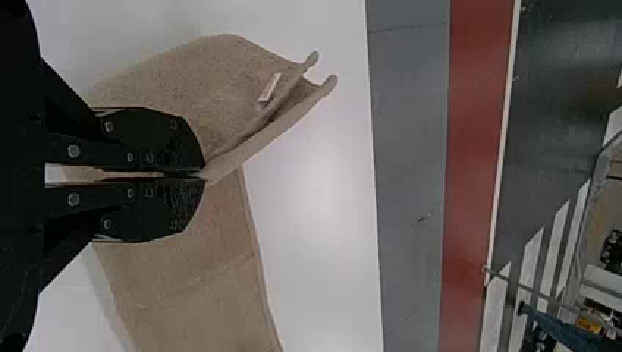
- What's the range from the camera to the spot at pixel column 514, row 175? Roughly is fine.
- about 123 inches
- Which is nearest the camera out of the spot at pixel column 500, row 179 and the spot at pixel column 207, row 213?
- the spot at pixel column 207, row 213
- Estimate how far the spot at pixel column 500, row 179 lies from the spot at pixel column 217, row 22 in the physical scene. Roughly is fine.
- about 127 inches
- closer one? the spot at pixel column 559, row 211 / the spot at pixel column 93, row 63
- the spot at pixel column 93, row 63
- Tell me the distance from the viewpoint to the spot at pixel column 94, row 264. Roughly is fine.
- about 13 inches
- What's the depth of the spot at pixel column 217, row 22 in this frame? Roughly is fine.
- about 13 inches
